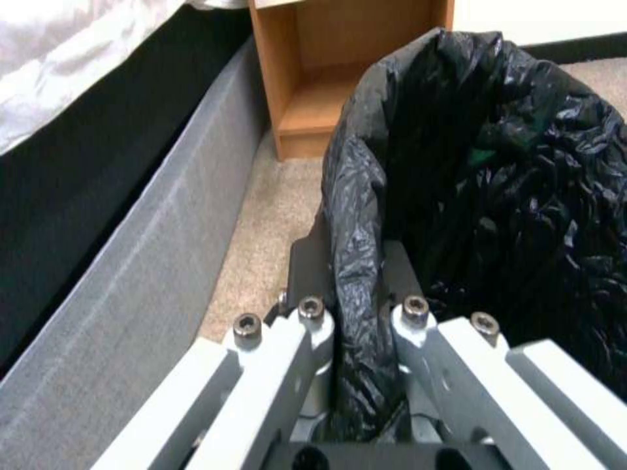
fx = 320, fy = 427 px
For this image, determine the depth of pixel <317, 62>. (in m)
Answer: I'd say 0.99 m.
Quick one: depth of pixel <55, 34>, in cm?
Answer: The depth is 30 cm.
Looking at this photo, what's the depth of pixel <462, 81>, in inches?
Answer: Close to 6 in.
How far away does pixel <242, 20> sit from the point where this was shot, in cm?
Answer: Approximately 84 cm.
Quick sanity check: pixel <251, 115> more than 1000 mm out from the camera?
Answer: no
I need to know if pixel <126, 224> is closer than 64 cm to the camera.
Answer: yes
